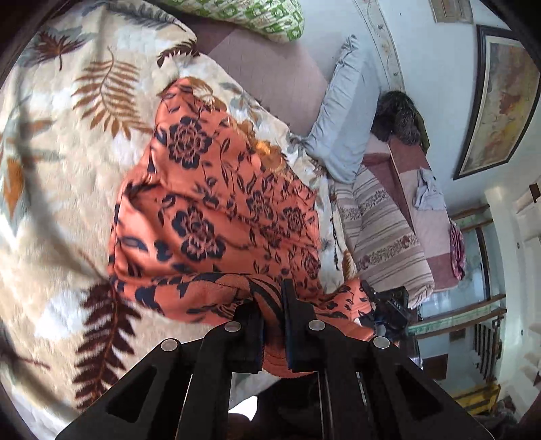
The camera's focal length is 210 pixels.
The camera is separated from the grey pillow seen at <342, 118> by 0.586 meters.
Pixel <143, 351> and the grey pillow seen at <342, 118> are 0.736 meters apart.
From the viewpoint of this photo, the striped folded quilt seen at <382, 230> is 0.833 meters away.
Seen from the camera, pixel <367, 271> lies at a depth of 0.813 meters.
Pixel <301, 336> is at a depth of 0.078 meters.
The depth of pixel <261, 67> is 0.436 meters.
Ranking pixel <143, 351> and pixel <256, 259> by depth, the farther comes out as pixel <256, 259>.
